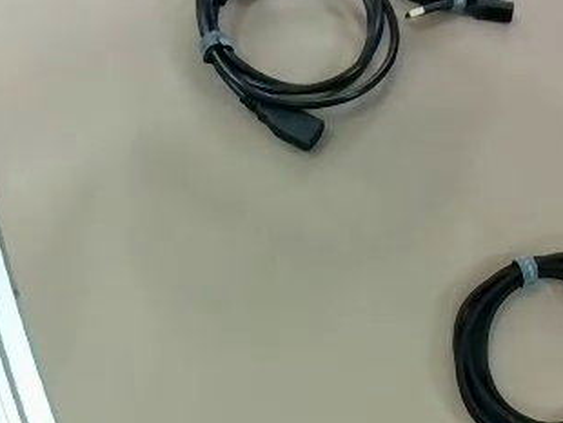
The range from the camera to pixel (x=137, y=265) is 16.5in.
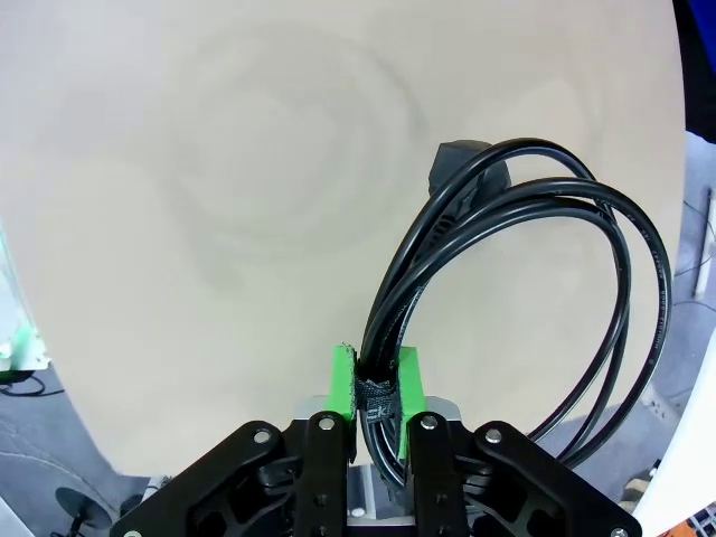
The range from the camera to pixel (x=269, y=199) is 10.2in.
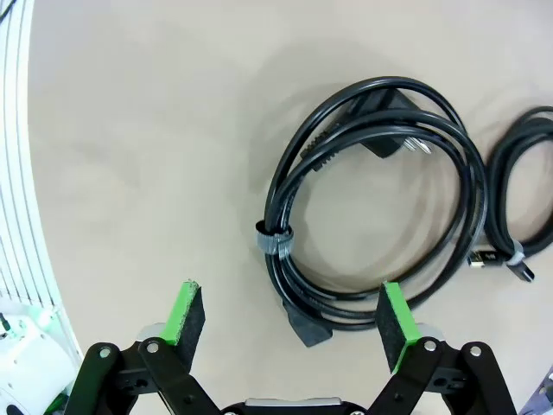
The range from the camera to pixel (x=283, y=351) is 9.3in.
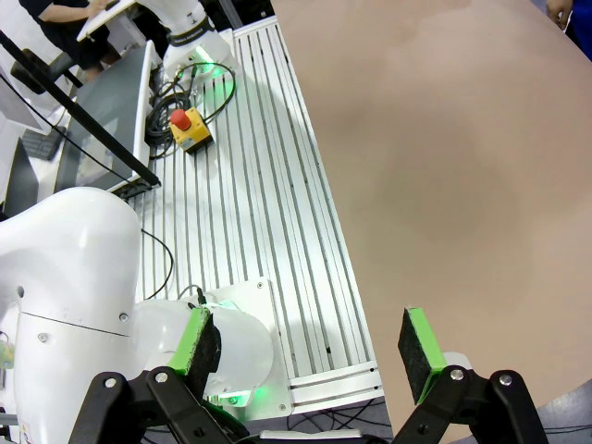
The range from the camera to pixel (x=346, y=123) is 19.4in.
